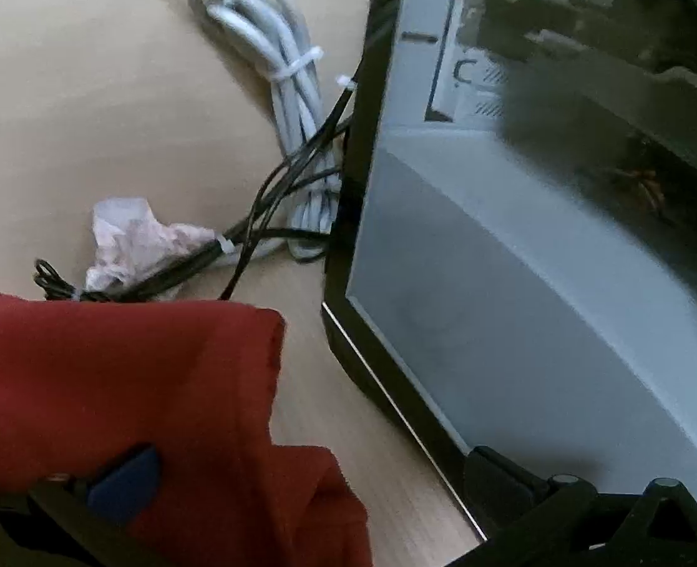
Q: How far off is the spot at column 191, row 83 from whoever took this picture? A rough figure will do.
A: 21 cm
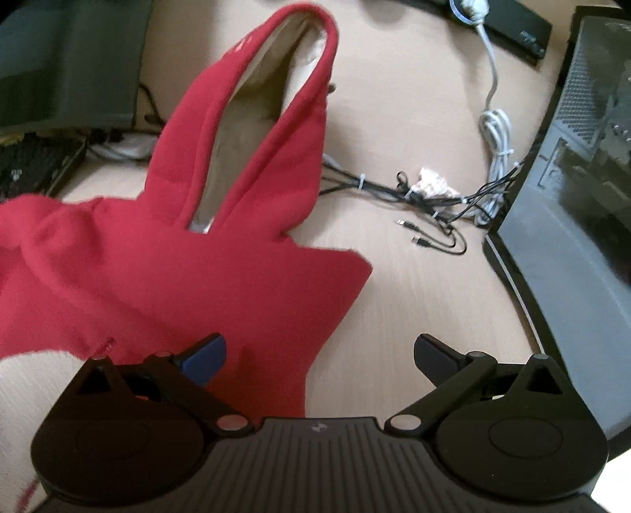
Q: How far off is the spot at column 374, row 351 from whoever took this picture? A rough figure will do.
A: 22 cm
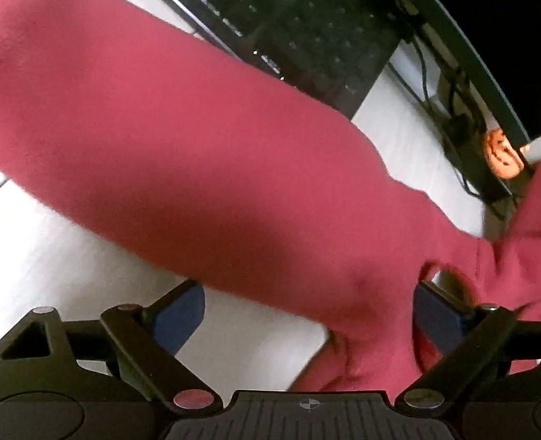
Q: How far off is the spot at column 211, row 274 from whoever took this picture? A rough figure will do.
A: 17 cm
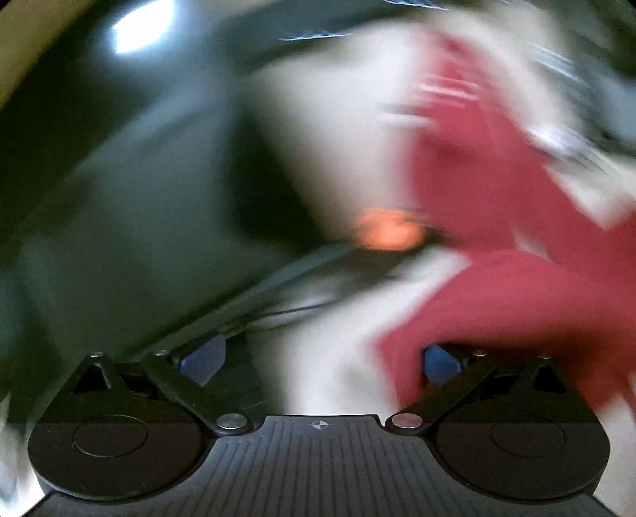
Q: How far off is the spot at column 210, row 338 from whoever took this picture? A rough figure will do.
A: 12 cm
